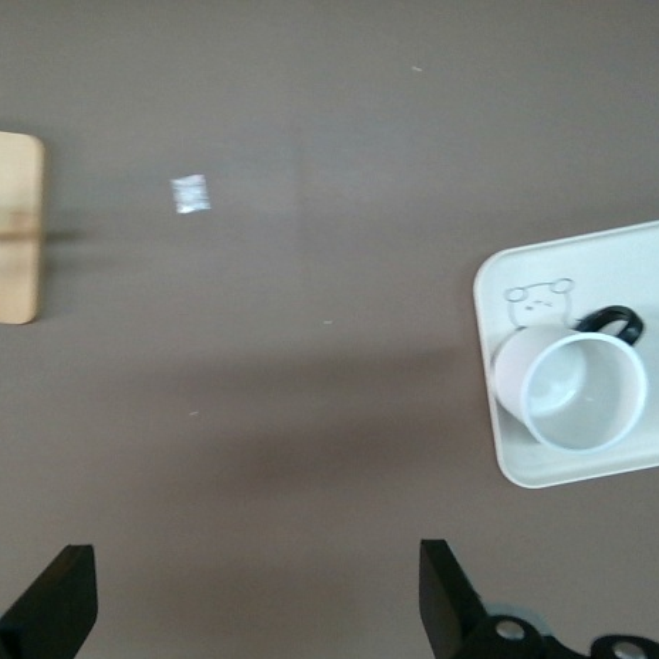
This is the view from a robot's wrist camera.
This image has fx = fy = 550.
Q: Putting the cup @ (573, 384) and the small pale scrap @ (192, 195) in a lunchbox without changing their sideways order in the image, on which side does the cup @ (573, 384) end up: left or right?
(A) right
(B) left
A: A
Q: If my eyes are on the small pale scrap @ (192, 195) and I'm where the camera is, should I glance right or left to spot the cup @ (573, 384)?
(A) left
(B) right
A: B
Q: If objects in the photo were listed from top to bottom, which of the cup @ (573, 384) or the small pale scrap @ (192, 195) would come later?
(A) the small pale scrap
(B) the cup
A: B
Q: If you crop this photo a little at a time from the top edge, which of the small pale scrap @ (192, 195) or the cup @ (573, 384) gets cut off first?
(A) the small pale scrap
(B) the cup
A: A
